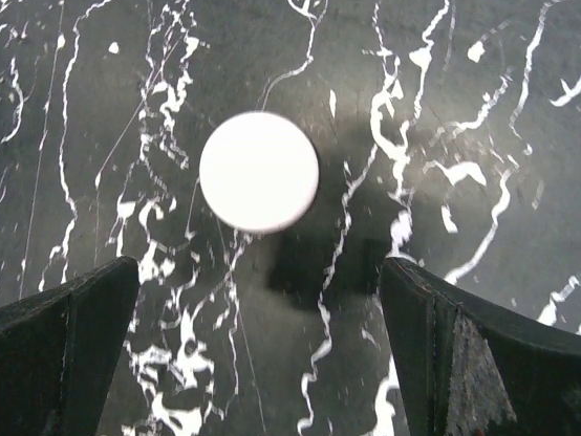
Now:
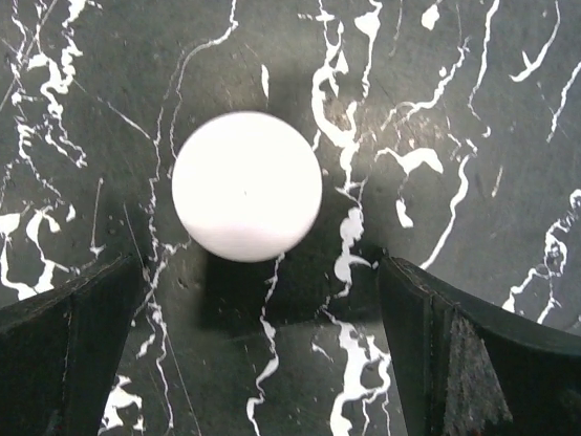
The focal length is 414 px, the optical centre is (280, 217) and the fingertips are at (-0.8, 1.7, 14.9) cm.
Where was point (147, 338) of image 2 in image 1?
[222, 311]
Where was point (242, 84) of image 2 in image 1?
[314, 106]
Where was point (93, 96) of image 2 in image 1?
[198, 114]
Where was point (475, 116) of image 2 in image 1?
[517, 136]
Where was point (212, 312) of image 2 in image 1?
[278, 294]
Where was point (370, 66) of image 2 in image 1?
[422, 92]
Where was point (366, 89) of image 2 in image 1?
[418, 111]
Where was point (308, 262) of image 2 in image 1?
[362, 257]
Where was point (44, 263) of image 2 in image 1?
[149, 244]
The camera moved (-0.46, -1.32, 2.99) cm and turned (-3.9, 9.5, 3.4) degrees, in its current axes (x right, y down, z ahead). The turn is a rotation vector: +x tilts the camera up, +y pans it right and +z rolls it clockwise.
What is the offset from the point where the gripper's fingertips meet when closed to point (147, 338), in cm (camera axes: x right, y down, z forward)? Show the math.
Same point in image 1: (222, 311)
Lens distortion: small
With the camera's turn undone = (222, 311) rotated by (3.9, -9.5, -3.4) degrees = (156, 290)
Parallax in y = 290 - 338 = -48 px
Pixels from centre = 290 - 217 = 73 px
Depth = (focal length * move down - pixels from centre * move ahead) / parallax = (414 * (-1.32) - 73 * 2.99) / (-48) = (-546.48 - 218.27) / (-48) = -764.75 / (-48) = 15.9 cm
Right of the camera = (x - centre x) * depth / focal length = (147 - 280) * 15.9 / 414 = -5.1 cm
Down from the camera = (y - centre y) * depth / focal length = (338 - 217) * 15.9 / 414 = 4.6 cm
Offset = (right, down, depth) - fingertips = (-5.1, 4.6, 15.9) - (-0.8, 1.7, 14.9) = (-4.3, 2.9, 1.0) cm
If I closed now, would that point be between the fingertips? no
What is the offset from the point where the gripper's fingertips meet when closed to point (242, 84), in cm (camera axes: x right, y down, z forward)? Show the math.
Same point in image 1: (314, 106)
Lens distortion: small
With the camera's turn undone = (314, 106) rotated by (3.9, -9.5, -3.4) degrees = (238, 75)
Parallax in y = 75 - 84 = -9 px, too small to triangulate
Depth by eye ~ 14.2 cm
Right of the camera = (x - centre x) * depth / focal length = (242 - 280) * 14.2 / 414 = -1.3 cm
Down from the camera = (y - centre y) * depth / focal length = (84 - 217) * 14.2 / 414 = -4.6 cm
Offset = (right, down, depth) - fingertips = (-1.3, -4.6, 14.2) - (-0.8, 1.7, 14.9) = (-0.5, -6.3, -0.7) cm
If I closed now, would that point be between the fingertips? no
